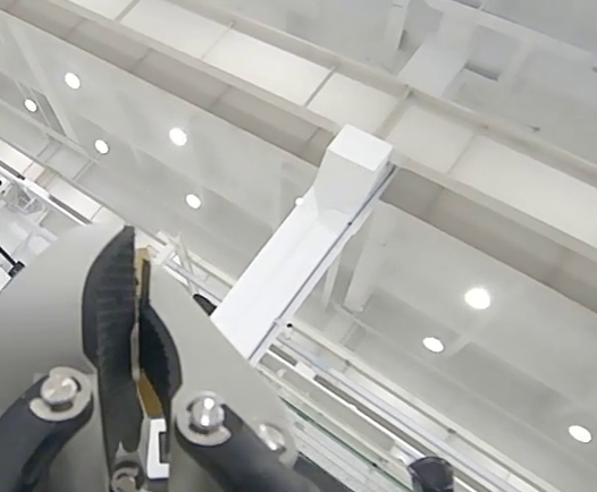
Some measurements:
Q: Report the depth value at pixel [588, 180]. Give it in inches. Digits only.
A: 270.2
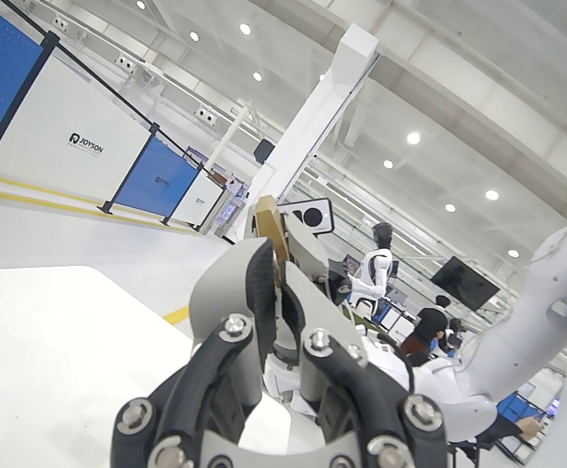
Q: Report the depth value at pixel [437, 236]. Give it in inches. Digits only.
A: 236.4
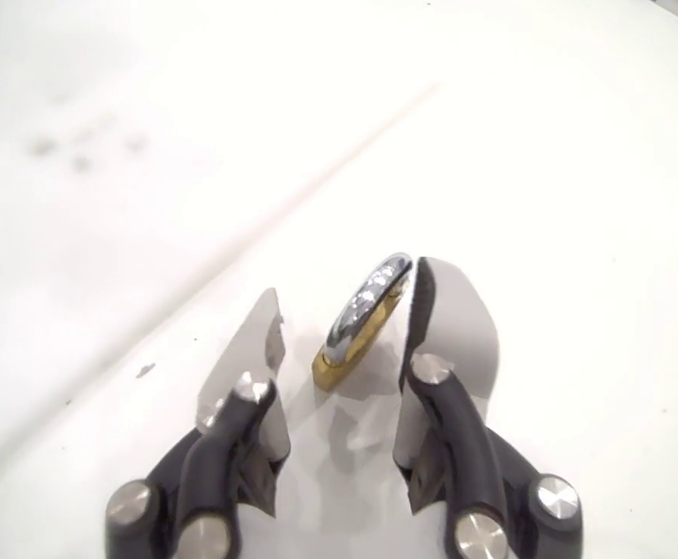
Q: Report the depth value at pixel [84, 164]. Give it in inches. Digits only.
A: 7.2
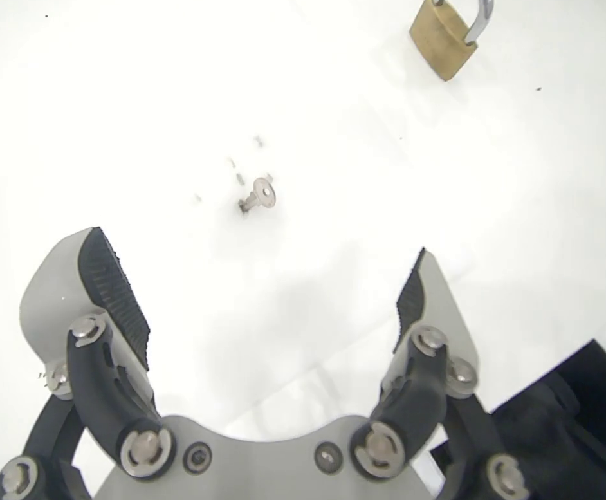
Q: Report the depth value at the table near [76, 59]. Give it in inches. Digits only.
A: 8.2
